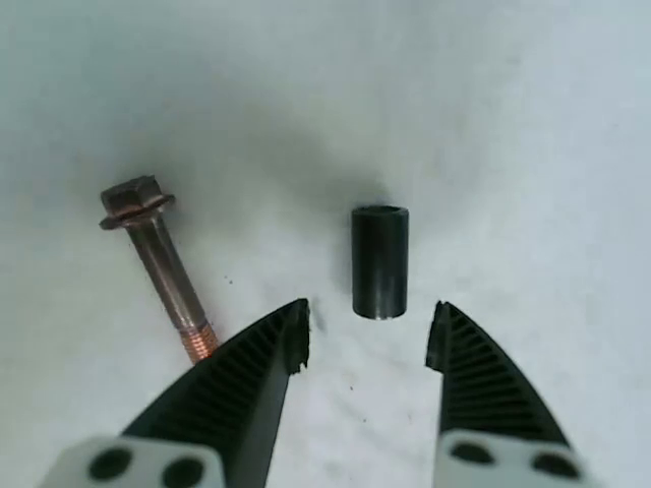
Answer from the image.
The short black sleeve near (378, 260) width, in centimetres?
1.7 centimetres
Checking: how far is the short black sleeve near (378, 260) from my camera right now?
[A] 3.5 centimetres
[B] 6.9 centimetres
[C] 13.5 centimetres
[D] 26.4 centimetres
C
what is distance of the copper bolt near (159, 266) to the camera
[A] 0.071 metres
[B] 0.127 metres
B
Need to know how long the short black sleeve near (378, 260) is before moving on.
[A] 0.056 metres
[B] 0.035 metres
B
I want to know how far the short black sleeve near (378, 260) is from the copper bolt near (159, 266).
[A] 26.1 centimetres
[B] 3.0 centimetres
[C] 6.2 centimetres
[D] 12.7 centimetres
C
